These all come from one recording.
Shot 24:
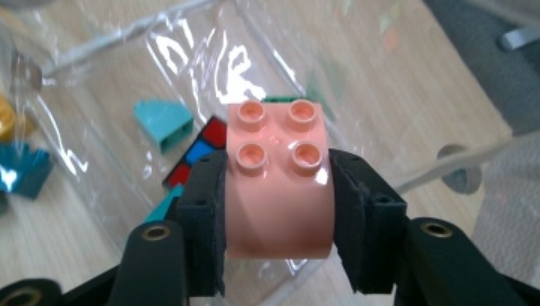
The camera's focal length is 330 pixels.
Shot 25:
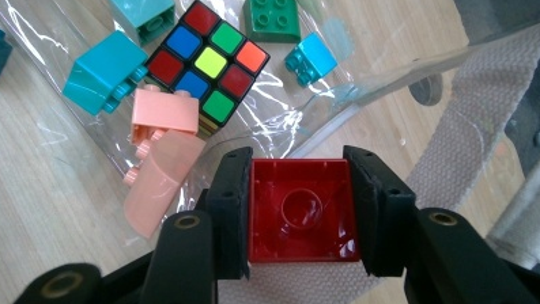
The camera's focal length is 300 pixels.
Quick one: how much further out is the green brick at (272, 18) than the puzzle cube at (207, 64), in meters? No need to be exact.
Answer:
Close to 0.06 m.
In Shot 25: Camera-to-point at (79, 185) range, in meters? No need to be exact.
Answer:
Somewhere near 0.20 m.
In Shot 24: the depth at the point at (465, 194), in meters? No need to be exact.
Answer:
About 0.31 m.
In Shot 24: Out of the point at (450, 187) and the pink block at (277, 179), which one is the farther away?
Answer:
The point at (450, 187) is further.
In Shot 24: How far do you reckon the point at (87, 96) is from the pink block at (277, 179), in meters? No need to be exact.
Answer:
Around 0.22 m, point to point.
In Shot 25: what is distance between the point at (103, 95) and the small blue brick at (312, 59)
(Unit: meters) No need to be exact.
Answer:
Somewhere around 0.15 m.
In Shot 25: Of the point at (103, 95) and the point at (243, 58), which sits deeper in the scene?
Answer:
The point at (243, 58) is further.
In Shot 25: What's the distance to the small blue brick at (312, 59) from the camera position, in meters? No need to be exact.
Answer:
The camera is 0.23 m from the small blue brick at (312, 59).
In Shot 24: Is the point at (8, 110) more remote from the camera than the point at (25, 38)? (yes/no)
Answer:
no
